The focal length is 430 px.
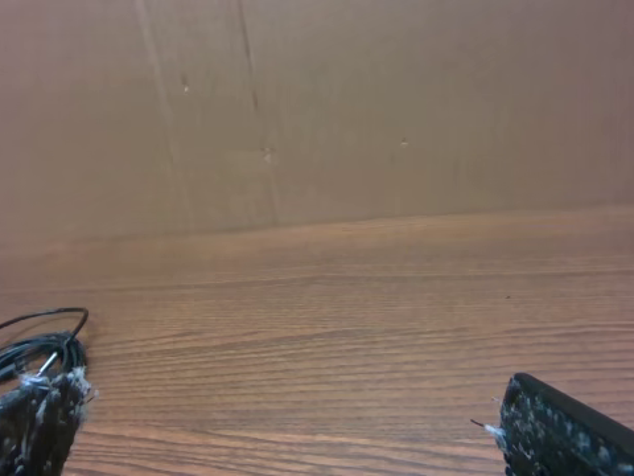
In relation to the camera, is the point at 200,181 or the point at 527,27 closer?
the point at 527,27

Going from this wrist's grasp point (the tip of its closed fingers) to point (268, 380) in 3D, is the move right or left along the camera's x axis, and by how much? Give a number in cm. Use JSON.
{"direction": "left", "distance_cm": 3.7}

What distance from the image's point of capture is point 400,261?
515mm

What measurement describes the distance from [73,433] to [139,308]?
1.425 ft

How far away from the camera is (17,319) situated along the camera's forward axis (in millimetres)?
486

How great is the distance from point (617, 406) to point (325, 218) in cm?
41.3

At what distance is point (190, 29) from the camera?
54.6 cm

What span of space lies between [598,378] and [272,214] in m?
0.444

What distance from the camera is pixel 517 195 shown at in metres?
0.589

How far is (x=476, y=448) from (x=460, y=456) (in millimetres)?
12

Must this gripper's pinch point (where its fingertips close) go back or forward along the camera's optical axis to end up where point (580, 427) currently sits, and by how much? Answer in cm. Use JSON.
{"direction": "back", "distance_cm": 2.1}

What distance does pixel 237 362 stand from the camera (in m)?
0.389

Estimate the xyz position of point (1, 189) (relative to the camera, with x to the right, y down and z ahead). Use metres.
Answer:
(-0.529, -0.081, 0.687)

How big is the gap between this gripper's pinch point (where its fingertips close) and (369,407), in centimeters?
25.2

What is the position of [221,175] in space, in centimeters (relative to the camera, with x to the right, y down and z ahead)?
(-14.2, -9.3, 62.7)

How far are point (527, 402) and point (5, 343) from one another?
55.0 cm

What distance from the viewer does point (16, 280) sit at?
1.986 feet

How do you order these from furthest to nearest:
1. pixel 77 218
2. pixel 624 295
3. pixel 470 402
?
pixel 77 218, pixel 624 295, pixel 470 402

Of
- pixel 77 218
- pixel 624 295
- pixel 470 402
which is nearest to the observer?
pixel 470 402

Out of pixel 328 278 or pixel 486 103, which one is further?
pixel 486 103

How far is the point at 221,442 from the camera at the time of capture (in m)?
0.312

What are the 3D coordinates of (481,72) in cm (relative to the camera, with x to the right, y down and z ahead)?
(20.0, -20.3, 53.0)

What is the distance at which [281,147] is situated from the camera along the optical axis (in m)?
0.599

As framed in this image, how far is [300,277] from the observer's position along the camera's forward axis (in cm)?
51.3

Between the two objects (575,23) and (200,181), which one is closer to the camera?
(575,23)

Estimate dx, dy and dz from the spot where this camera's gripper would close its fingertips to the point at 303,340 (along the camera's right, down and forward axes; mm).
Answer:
(-9, 63, 312)

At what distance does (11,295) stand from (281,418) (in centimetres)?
46.4
